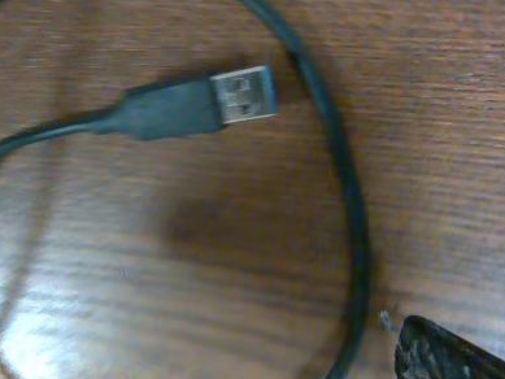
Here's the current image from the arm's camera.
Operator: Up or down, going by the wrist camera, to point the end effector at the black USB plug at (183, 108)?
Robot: Up.
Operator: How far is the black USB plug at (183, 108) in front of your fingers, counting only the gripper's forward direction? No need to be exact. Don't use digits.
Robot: Thirty-three millimetres.
